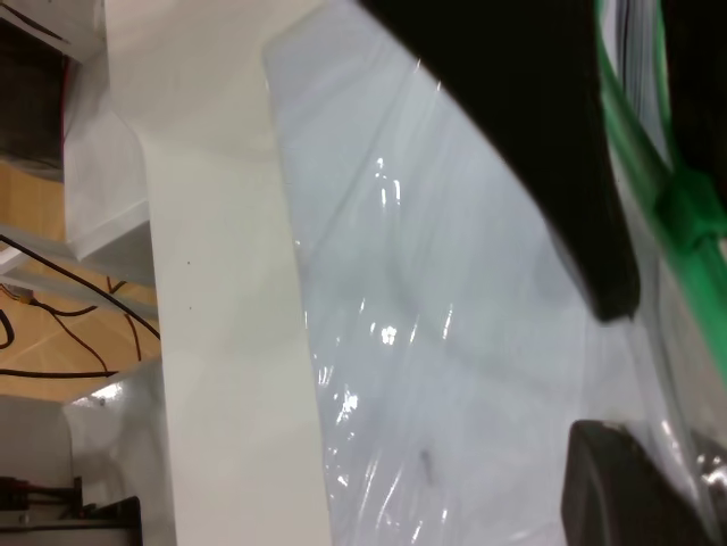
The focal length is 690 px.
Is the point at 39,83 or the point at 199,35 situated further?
the point at 39,83

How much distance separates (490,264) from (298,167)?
0.375 feet

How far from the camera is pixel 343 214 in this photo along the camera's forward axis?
32.8 cm

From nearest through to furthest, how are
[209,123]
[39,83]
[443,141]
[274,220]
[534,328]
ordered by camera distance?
[534,328] < [443,141] < [274,220] < [209,123] < [39,83]

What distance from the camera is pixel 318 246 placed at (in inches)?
12.97

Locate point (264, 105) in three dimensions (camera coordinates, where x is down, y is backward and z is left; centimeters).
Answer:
(-9.3, -36.9, 5.0)

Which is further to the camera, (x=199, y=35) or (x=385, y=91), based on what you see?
(x=199, y=35)

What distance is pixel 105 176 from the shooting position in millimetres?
976

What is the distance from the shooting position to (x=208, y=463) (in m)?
0.33

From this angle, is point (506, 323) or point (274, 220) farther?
point (274, 220)

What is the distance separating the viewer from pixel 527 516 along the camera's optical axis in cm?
25.2

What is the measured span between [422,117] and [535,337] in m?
0.11

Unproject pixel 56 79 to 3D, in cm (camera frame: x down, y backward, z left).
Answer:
(-30.7, -106.9, 46.2)

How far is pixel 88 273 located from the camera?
114.3cm

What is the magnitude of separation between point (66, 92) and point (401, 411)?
0.97 meters

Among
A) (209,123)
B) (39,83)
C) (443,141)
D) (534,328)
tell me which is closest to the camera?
(534,328)

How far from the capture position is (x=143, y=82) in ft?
1.43

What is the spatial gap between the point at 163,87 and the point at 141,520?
0.46 metres

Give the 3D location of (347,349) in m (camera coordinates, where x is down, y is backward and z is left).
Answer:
(0.032, -0.312, 0.005)

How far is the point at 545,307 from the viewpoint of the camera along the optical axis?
0.882 ft

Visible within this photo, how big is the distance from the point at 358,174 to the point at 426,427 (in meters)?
0.12

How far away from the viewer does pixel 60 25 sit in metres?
0.96

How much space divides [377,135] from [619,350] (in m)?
0.15
